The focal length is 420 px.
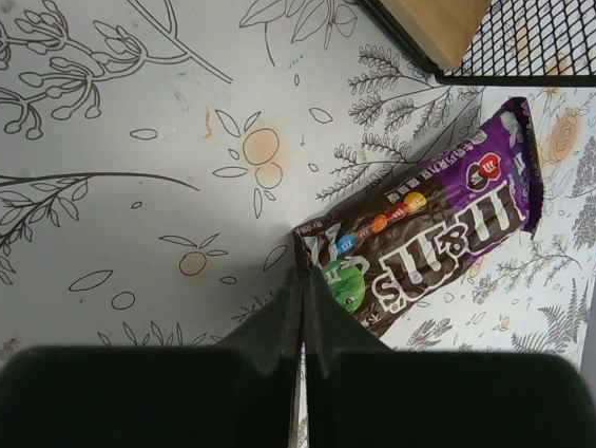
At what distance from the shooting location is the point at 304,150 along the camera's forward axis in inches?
5.51

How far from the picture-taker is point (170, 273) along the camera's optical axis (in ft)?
0.42

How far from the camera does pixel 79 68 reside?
10.0cm

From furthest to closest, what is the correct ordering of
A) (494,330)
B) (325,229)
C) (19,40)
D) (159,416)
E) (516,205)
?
(494,330) > (516,205) > (325,229) > (19,40) > (159,416)

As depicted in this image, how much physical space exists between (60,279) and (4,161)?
33mm

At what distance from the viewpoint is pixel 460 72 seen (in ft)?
0.50

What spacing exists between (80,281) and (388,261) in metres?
0.10

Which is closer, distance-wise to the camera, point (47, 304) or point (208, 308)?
point (47, 304)

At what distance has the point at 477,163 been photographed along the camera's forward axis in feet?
0.53

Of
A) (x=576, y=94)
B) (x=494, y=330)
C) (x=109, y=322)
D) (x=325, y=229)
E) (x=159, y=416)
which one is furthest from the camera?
(x=494, y=330)

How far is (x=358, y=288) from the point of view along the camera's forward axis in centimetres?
14.7

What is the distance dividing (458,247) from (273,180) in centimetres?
8.0

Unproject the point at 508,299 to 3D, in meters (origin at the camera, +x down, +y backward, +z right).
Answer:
(0.046, -0.249, 0.129)

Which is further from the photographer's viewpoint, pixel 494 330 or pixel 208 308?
pixel 494 330

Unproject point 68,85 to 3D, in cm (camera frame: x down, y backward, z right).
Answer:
(-3.3, -9.9, -5.5)

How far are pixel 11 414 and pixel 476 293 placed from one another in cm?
23.0

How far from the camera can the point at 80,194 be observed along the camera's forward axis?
10.8 cm

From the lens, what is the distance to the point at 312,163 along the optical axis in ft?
0.47

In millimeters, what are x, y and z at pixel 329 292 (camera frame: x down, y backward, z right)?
(19, -117, 9)

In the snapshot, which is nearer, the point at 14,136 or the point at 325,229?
the point at 14,136

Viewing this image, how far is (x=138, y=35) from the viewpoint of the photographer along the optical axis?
104 mm

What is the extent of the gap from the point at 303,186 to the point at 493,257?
0.14m

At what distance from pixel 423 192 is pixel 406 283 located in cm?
3.5
